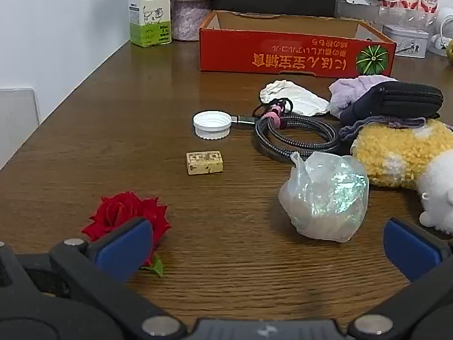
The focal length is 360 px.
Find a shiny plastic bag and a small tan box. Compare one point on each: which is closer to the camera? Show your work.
Shiny plastic bag: at (325, 196), depth ≈ 22.5 cm
Small tan box: at (205, 161), depth ≈ 31.5 cm
Compare the depths: 22.5 < 31.5
Closer to the camera: shiny plastic bag
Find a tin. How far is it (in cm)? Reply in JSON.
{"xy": [408, 39], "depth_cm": 79.4}
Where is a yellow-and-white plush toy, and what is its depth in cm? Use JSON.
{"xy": [425, 168], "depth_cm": 27.9}
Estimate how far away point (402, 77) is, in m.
0.641
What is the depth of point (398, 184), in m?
0.299
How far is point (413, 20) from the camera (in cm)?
85.9
